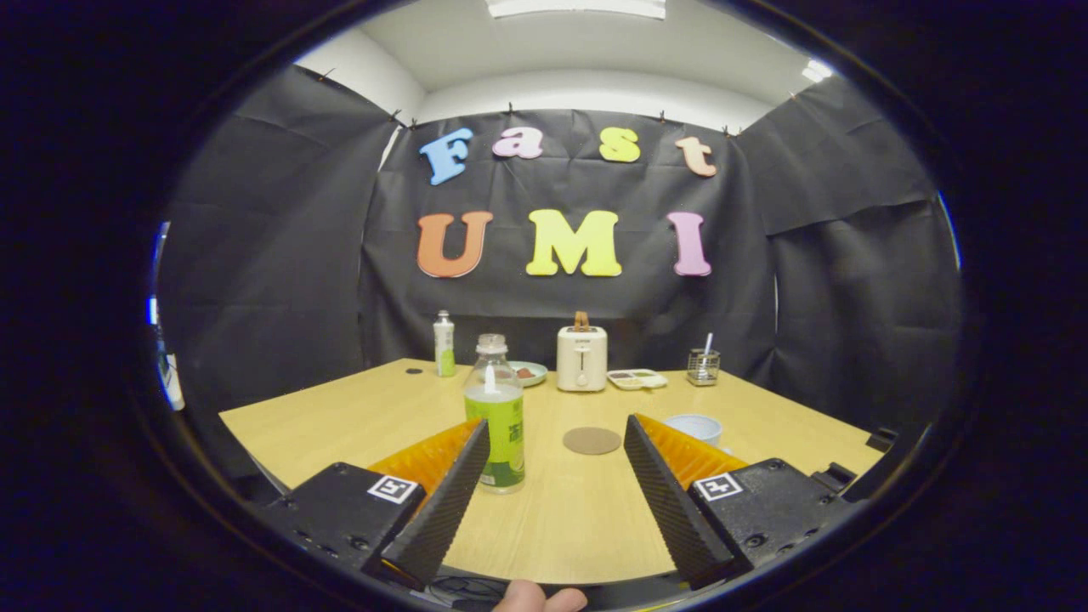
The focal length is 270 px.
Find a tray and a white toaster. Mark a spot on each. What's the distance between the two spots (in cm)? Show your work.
Tray: pixel (637, 379), depth ≈ 71.2 cm
White toaster: pixel (581, 359), depth ≈ 66.1 cm
Difference across the image ≈ 18.2 cm
Depth difference = 71.2 - 66.1 = 5.1 cm
Distance = √(difference across the image² + depth difference²) = √(18.2² + 5.1²) = 18.9 cm
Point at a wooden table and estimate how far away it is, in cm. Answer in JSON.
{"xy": [341, 416], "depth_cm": 34.6}
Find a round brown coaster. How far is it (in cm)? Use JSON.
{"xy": [592, 441], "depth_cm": 38.1}
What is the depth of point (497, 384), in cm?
24.9
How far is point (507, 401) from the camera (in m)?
0.245
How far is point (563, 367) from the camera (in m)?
0.672
